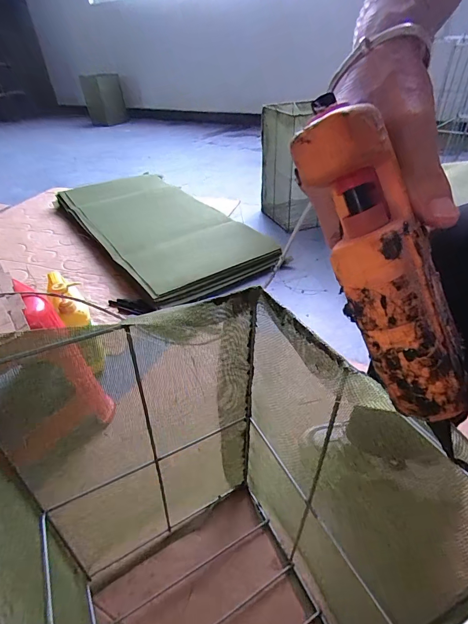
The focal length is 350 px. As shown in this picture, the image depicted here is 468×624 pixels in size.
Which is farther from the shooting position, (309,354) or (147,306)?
(147,306)

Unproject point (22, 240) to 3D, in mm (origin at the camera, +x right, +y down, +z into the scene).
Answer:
(-837, -283, 1399)

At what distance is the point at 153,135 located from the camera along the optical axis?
8.400 ft

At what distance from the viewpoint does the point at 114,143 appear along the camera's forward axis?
101.42 inches

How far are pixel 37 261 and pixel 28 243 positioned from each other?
15.7cm

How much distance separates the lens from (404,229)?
0.514 feet

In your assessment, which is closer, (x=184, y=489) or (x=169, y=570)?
(x=169, y=570)

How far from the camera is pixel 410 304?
15.7 cm

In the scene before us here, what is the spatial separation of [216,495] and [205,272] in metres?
0.64

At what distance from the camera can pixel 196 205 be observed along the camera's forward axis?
1461 mm

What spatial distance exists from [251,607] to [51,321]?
0.52m

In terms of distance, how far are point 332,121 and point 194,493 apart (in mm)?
585

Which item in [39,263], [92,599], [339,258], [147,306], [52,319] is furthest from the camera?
[39,263]

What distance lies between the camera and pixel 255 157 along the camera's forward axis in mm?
2183

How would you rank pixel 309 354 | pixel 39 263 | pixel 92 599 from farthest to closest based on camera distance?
pixel 39 263 → pixel 92 599 → pixel 309 354

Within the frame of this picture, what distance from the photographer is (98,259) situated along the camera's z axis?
49.07 inches

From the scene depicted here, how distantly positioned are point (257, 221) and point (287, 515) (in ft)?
4.02

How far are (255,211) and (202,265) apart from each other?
0.56m

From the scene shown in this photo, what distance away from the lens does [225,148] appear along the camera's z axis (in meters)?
2.39

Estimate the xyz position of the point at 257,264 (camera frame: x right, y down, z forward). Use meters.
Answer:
(0.074, -0.149, 1.116)

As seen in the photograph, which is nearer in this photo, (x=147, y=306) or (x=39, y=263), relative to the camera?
(x=147, y=306)

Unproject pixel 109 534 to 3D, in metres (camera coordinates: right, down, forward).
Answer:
(-0.187, 0.334, 0.531)

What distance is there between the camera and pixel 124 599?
488 mm
